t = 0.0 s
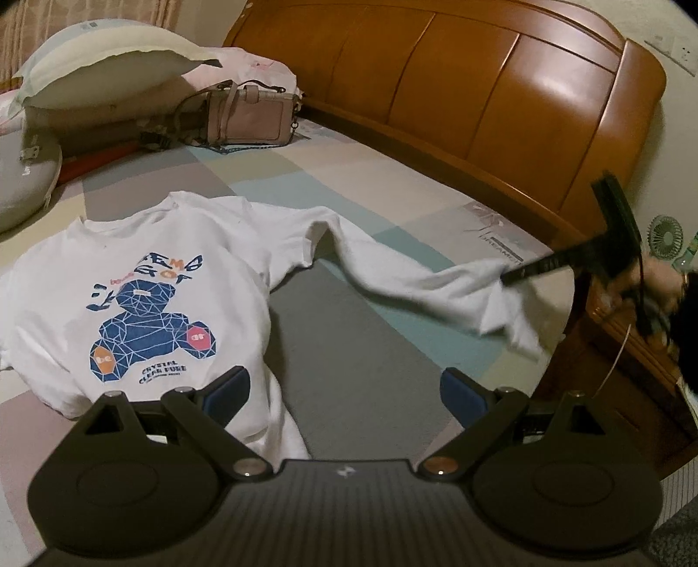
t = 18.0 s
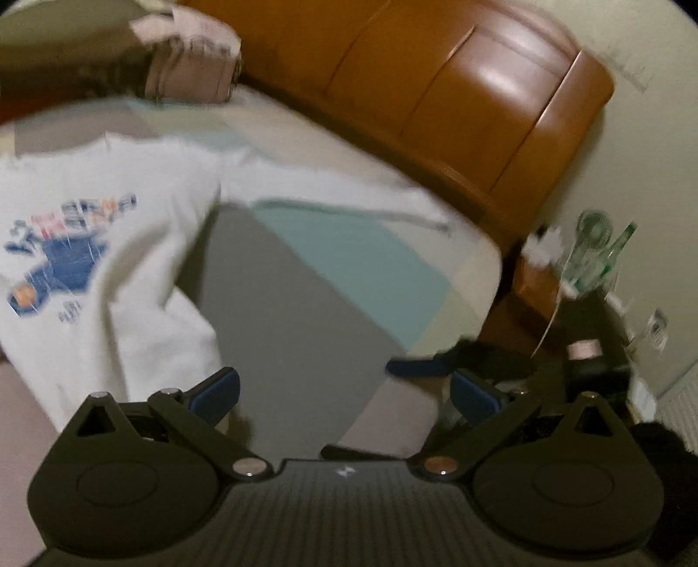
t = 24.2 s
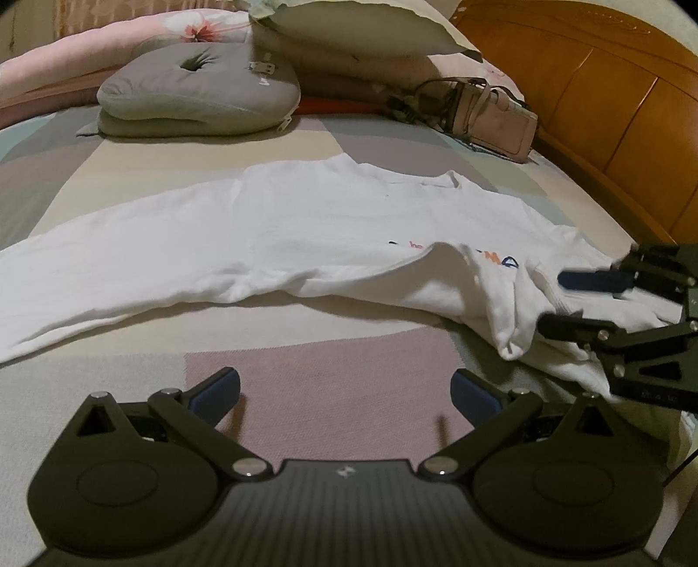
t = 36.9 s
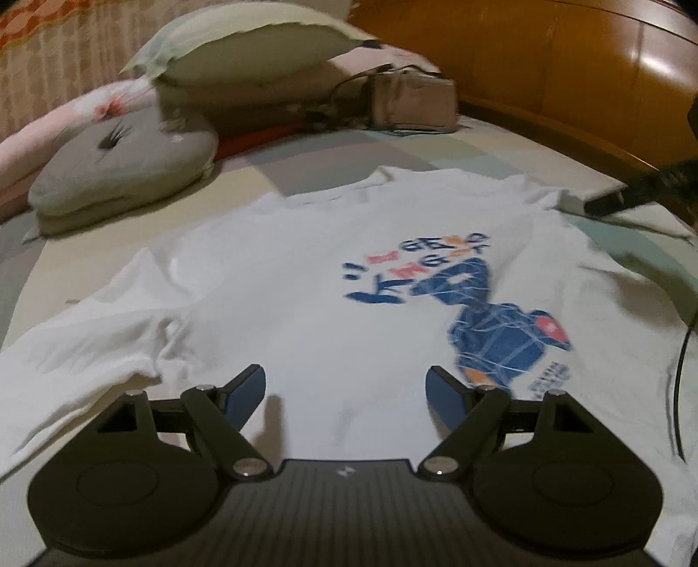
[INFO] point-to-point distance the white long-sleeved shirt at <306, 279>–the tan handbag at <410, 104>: 571 mm
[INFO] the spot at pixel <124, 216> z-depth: 349 mm
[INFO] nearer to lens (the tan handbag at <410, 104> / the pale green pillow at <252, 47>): The pale green pillow
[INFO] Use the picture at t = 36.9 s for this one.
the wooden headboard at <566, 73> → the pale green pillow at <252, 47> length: 754 mm
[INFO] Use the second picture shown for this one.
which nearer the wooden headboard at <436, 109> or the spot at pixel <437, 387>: The spot at pixel <437, 387>
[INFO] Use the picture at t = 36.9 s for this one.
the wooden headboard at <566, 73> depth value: 545 mm
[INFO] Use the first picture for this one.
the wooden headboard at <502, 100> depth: 592 mm
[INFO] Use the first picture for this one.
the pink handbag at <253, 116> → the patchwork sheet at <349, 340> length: 597 mm
